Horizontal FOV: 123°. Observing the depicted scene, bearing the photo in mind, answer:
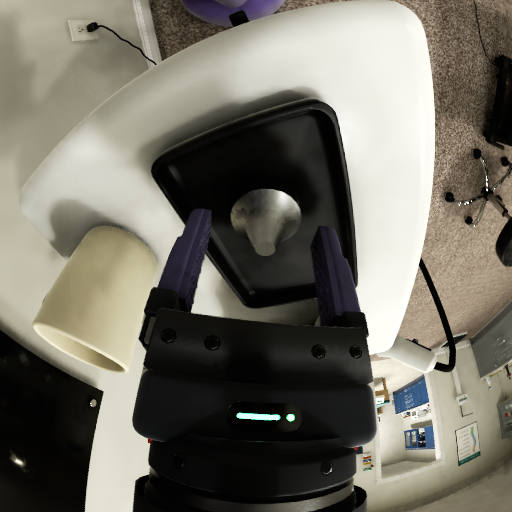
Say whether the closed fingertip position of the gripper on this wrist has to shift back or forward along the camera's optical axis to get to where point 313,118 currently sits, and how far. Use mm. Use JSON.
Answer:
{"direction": "back", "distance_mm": 26}

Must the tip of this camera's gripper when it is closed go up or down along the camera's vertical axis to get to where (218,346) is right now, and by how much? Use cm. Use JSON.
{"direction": "down", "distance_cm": 4.1}

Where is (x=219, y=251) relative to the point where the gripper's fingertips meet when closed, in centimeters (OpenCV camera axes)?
(-3.1, 1.2, 4.4)

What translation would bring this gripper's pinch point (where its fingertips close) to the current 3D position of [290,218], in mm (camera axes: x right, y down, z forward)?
(14, -5, -3)

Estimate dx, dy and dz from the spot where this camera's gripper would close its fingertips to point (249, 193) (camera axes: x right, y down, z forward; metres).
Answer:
(-0.008, -0.017, -0.008)

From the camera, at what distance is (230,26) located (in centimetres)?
63.5

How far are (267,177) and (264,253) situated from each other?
0.142 feet

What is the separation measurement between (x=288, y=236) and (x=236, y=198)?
38 millimetres

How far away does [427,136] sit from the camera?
0.340 ft

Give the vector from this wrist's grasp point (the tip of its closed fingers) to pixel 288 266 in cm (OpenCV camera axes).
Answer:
(2.1, 2.3, 5.7)

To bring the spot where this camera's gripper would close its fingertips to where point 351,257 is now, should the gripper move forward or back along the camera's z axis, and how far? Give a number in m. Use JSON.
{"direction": "forward", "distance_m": 0.028}

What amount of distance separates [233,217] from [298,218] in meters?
0.036

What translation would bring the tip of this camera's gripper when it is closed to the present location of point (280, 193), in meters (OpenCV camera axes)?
(0.008, -0.017, -0.010)

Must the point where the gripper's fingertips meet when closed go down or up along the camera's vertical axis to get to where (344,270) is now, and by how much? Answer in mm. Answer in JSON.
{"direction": "down", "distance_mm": 22}

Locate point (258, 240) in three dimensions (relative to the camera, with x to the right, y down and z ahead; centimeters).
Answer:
(0.1, -0.7, 11.5)

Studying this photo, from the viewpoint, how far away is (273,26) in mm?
75

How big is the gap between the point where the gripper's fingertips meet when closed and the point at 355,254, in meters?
0.070

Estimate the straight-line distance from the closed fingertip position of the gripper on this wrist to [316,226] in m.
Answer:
0.045

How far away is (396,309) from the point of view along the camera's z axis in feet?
0.790

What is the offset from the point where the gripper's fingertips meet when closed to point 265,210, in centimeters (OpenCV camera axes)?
(0.1, -0.8, -0.9)
